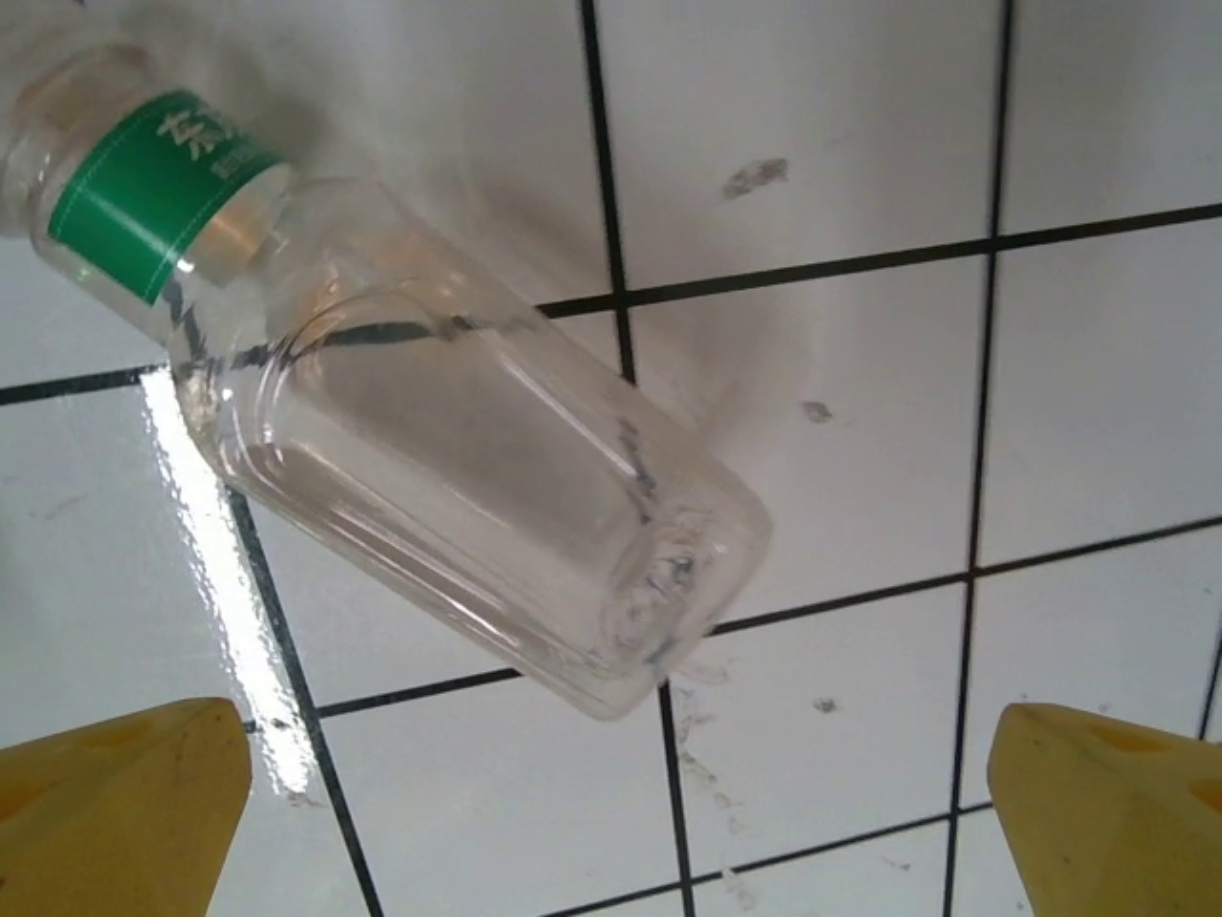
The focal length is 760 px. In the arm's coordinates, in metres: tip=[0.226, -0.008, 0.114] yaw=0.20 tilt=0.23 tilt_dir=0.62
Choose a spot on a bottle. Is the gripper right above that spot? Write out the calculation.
Bottle: at (478, 415)
Where the gripper would land: (529, 456)
Error right in the image ≈ -0.012 m
Error up in the image ≈ 0.013 m
Image right, in the arm's axes = (cos(yaw), sin(yaw)) = (cos(0.20), sin(0.20)) = (0.980, 0.199)
Image up, in the arm's axes = (-sin(yaw), cos(yaw)) = (-0.199, 0.980)
Move = error right × image right + error up × image up = -0.012 × (0.980, 0.199) + 0.013 × (-0.199, 0.980) = (-0.014, 0.010) m
Goal = tip + move = (0.226, -0.008) + (-0.014, 0.010) = (0.212, 0.002) m
Distance to move = √((-0.014)² + 0.010²) = 0.017 m
Lined up (within 0.02 m)? 0.017 < 0.02, so yes
